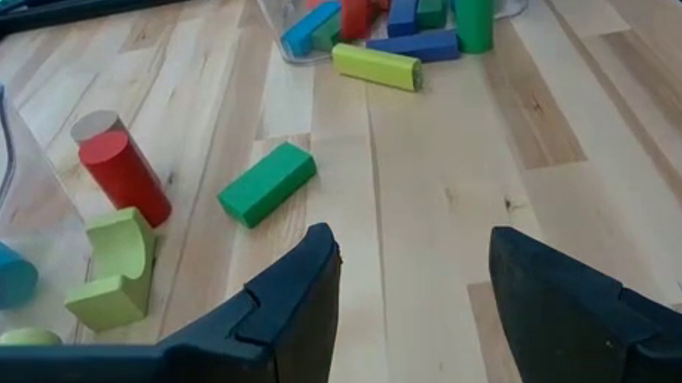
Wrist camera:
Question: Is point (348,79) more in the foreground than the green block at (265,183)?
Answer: No

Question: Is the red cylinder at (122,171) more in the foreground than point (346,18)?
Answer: Yes

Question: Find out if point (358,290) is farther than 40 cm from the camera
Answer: No

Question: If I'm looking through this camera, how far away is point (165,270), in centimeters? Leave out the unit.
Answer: 29.5

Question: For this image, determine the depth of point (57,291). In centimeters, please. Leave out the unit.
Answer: 30.1

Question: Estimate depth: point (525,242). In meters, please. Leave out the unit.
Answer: 0.093

